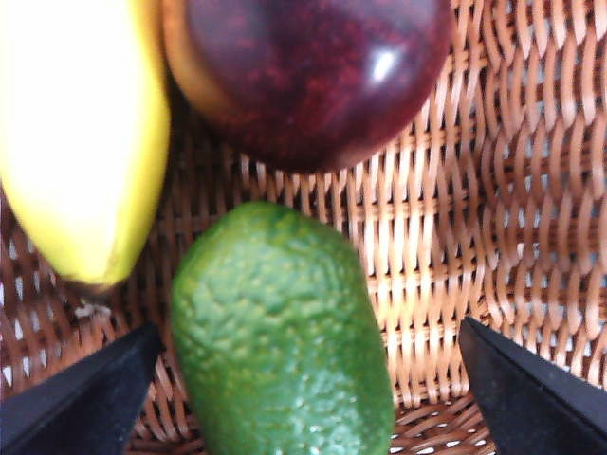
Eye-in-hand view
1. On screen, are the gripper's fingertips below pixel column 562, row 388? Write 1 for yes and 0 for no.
0
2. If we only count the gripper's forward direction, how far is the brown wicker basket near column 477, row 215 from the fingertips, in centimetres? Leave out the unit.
3.9
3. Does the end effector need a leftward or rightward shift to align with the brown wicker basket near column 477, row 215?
right
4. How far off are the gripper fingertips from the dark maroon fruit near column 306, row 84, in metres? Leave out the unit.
0.069
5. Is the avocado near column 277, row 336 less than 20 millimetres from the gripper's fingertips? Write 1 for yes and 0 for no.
0
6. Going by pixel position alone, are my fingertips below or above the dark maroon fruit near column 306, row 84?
below
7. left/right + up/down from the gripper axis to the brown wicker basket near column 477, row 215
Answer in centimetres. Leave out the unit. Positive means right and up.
(5.8, 2.2)
